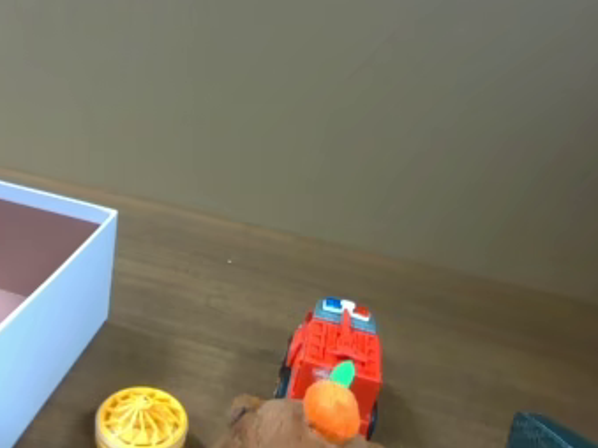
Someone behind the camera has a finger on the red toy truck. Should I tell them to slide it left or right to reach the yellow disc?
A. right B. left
B. left
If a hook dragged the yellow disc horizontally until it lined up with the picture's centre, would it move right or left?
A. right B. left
A. right
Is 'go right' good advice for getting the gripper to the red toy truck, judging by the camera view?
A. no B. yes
B. yes
